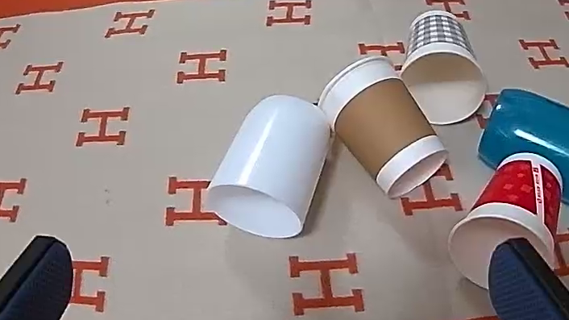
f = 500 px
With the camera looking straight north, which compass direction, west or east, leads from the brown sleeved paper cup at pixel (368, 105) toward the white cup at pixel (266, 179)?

west

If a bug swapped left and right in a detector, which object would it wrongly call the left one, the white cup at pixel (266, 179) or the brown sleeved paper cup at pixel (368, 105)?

the brown sleeved paper cup

